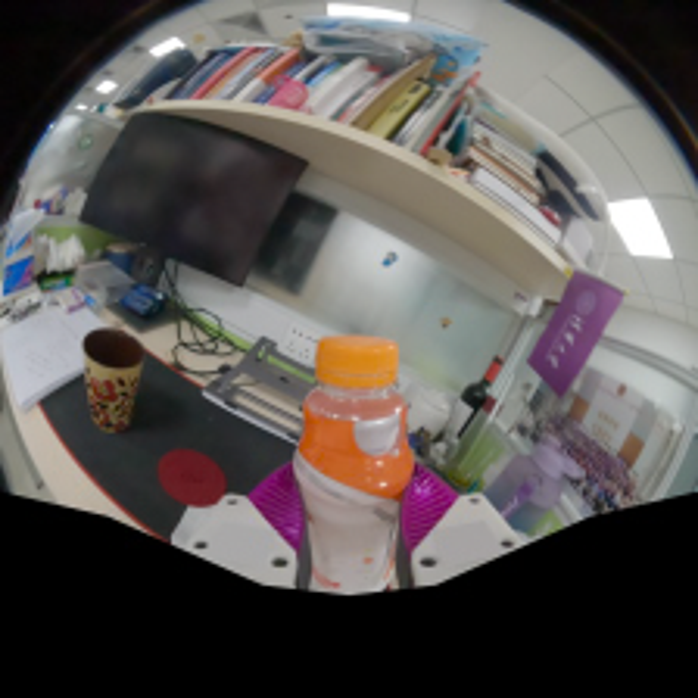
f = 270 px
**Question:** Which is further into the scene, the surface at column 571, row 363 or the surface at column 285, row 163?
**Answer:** The surface at column 285, row 163

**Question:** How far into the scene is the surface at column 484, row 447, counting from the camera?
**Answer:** 46.6 cm

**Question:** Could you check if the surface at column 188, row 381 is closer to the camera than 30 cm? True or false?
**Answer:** False

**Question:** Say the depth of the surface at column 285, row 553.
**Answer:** 6.2 cm

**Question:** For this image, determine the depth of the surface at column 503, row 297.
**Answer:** 62.1 cm

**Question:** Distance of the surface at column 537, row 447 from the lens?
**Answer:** 31.1 cm

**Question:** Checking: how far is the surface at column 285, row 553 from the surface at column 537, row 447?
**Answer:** 39.6 cm

